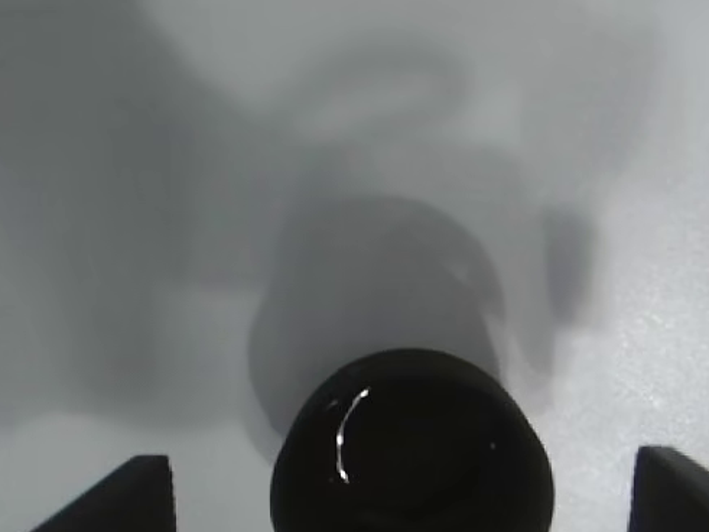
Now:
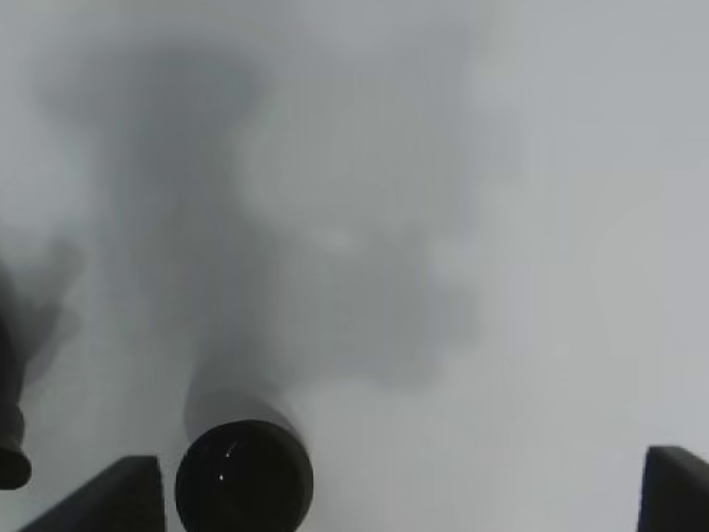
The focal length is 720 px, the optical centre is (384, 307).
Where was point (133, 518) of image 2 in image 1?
on the gripper
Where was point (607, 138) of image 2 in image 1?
out of view
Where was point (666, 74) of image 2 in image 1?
out of view
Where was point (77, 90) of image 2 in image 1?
out of view
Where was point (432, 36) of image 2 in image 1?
out of view
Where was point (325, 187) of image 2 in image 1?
out of view
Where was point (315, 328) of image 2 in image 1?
[67, 109]
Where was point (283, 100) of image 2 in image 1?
out of view
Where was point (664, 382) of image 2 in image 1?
[690, 282]
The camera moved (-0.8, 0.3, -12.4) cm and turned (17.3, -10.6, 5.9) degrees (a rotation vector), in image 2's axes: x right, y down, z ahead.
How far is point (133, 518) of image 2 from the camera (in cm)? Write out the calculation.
Match in image 1: it moves with the camera, so can't triangulate
Depth ≈ 10.6 cm
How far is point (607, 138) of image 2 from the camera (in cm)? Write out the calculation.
Match in image 1: out of view, so can't triangulate
Depth ≈ 25.7 cm
